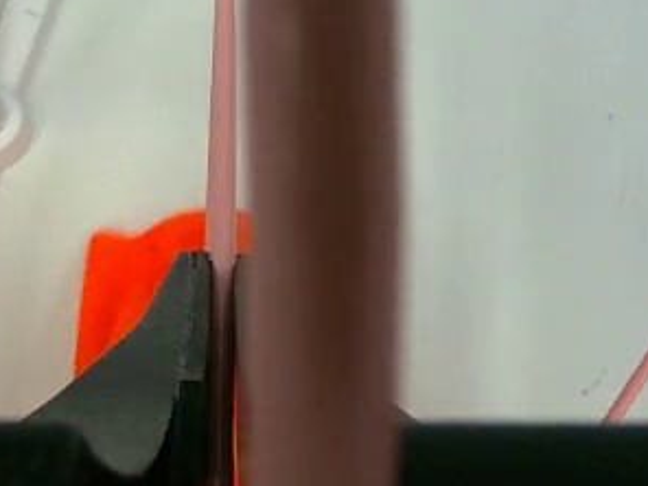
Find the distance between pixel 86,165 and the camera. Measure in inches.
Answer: 22.4 inches.
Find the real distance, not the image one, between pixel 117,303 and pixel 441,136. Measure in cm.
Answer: 25.1 centimeters.
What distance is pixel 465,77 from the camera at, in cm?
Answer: 62.7 centimeters.
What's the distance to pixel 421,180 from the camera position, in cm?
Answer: 59.8 centimeters.
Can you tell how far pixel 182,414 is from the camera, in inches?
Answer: 3.3 inches.
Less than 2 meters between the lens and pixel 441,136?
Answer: Yes.
